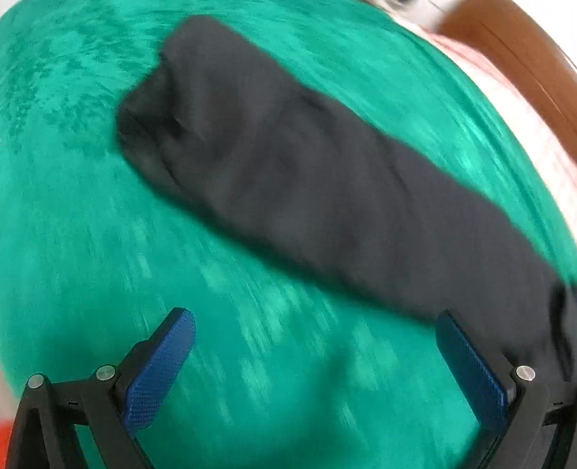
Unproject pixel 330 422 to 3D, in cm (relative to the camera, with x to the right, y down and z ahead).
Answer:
(1.9, 9.2, 11.9)

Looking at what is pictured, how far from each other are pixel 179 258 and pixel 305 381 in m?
0.083

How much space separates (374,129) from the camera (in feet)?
0.707

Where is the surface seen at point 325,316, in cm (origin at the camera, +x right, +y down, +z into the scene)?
(1.9, 4.3, 14.6)

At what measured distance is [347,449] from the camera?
0.114m

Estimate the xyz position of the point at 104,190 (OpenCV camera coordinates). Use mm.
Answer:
(-94, -21, 123)

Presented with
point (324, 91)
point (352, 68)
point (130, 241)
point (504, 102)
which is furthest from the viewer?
point (504, 102)

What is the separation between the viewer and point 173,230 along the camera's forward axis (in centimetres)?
13.2

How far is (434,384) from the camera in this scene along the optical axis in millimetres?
151

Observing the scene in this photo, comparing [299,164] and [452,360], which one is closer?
[452,360]

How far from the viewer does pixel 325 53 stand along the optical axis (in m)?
0.296

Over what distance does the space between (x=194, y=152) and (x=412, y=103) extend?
329 mm

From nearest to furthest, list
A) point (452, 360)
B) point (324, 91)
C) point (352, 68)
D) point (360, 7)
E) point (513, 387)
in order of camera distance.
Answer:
1. point (513, 387)
2. point (452, 360)
3. point (324, 91)
4. point (352, 68)
5. point (360, 7)

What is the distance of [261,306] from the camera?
13.4 centimetres

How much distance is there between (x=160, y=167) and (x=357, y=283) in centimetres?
11.6

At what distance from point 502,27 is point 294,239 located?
5.955ft

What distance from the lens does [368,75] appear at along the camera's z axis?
315 millimetres

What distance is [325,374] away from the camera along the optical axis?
130 mm

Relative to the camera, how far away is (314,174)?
157 millimetres

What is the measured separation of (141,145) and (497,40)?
5.936ft

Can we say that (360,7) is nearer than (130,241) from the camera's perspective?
No

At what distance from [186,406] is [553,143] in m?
1.650
